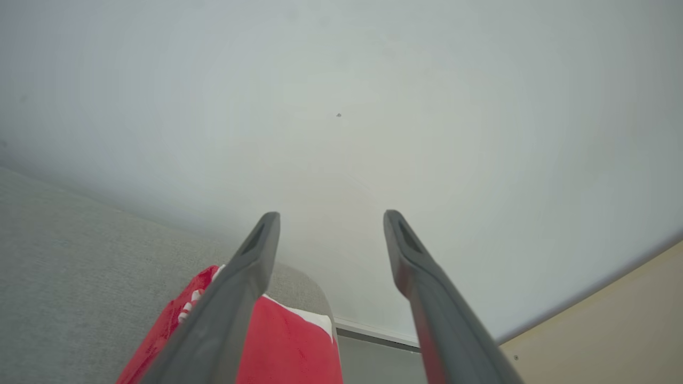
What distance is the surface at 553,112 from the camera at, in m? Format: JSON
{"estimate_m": 0.411}

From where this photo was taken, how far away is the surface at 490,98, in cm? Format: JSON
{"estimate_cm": 38.8}

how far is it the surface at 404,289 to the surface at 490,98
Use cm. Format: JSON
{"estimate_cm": 41.2}

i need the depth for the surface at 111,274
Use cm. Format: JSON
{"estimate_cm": 23.0}

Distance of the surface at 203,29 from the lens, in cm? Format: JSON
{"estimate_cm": 31.5}

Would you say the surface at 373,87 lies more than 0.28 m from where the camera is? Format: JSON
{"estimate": true}

